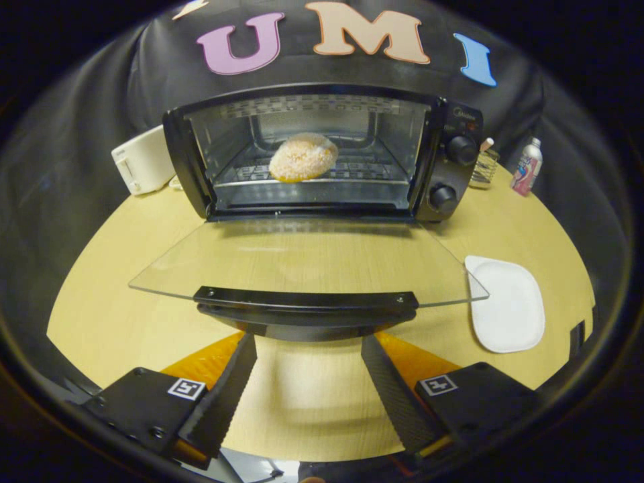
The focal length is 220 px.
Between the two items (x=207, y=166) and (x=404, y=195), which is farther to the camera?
(x=404, y=195)

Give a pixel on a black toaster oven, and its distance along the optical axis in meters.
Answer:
(455, 160), 0.185 meters

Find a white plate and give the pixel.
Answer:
(508, 306)

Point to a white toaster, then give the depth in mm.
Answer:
[145,159], 324 mm

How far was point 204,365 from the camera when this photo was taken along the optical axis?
0.081 metres

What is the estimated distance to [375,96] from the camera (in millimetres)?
153

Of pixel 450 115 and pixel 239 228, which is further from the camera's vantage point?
pixel 239 228

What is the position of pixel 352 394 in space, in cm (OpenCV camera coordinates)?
(2.7, 14.5, 13.8)

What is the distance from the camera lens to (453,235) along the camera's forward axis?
0.283 m

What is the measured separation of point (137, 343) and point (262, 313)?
0.199 meters

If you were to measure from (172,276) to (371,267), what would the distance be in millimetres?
246

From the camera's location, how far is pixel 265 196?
26.3 cm

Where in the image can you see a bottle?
(527, 168)

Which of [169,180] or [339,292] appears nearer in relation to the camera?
[339,292]

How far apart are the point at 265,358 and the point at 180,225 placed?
27.4 centimetres

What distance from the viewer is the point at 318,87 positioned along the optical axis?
14.9 centimetres

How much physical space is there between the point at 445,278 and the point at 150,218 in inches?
19.35

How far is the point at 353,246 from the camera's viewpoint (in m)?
0.264

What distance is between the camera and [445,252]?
0.843 ft

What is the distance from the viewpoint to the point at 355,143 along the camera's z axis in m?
0.367

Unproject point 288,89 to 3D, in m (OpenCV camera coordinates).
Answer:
(-0.028, -0.158, 0.151)

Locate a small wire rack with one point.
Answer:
(485, 168)
